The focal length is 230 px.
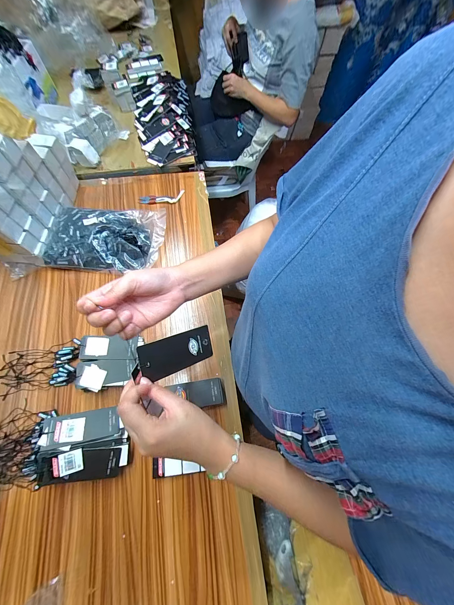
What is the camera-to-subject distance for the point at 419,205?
0.467ft

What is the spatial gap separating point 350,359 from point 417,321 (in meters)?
0.051

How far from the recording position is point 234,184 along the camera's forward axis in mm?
1336

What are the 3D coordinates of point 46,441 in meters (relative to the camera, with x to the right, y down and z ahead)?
(-0.302, 0.234, 0.374)

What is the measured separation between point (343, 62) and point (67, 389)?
2.720 metres

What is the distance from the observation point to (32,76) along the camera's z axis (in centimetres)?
71.1

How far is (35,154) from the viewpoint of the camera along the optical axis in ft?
1.659

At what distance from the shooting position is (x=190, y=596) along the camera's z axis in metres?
0.362

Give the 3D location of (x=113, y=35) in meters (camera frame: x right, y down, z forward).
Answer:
(-0.480, -1.123, 1.007)

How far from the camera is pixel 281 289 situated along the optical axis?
23.2 centimetres

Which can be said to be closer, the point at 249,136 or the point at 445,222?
the point at 445,222

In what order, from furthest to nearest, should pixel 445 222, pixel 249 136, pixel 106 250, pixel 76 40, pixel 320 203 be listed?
pixel 249 136 > pixel 76 40 > pixel 106 250 > pixel 320 203 > pixel 445 222

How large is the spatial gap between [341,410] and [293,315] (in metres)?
0.088

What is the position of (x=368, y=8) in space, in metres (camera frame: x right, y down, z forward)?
(0.949, -1.973, 1.614)

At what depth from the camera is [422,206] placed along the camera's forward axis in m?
0.140

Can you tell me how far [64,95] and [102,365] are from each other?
1.085 meters

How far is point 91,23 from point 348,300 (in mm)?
1222

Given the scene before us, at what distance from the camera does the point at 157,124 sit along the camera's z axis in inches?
29.38

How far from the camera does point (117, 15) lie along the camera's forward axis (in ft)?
3.083

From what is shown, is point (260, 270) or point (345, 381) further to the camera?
point (260, 270)

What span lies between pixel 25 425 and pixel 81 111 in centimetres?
78.7

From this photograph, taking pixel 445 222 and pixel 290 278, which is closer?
pixel 445 222

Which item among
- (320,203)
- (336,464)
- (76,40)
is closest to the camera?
(336,464)
